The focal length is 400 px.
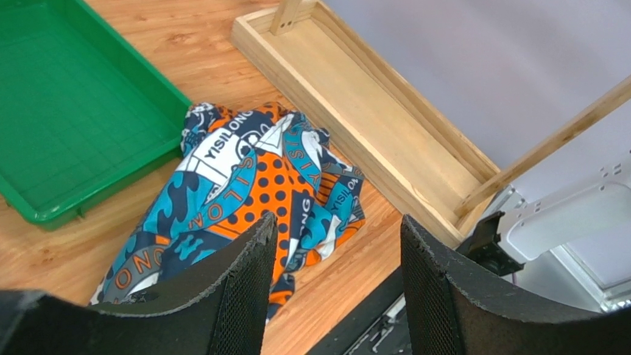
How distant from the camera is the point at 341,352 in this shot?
0.530 meters

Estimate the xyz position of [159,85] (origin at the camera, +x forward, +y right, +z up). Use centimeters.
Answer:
(58.6, -22.5, 13.4)

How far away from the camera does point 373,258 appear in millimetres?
625

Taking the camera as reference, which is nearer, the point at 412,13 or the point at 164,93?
the point at 164,93

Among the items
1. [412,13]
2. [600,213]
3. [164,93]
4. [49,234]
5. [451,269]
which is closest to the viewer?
[451,269]

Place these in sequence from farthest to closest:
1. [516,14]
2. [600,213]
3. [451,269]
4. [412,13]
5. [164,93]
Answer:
[412,13] > [516,14] > [164,93] > [600,213] > [451,269]

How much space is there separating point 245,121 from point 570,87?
0.581 m

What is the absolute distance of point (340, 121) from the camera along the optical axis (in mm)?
691

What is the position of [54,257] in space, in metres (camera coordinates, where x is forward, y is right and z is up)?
(0.469, -0.298, -0.092)

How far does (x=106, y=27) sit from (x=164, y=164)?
0.731 ft

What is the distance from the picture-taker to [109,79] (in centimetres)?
61.9

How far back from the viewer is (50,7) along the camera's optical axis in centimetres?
63.9

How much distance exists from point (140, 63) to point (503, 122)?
2.223ft

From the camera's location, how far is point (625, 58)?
1.987 ft

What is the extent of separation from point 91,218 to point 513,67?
0.746 metres

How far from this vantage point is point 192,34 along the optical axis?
29.12 inches

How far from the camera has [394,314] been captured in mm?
582

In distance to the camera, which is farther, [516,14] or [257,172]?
[516,14]

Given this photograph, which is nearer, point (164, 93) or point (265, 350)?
point (265, 350)

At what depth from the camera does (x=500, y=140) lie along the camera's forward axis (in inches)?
32.01

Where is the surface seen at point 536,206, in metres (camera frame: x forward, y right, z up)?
(0.498, 0.290, -0.038)

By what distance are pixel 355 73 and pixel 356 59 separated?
4.4 cm

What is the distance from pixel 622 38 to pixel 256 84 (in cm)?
61.9
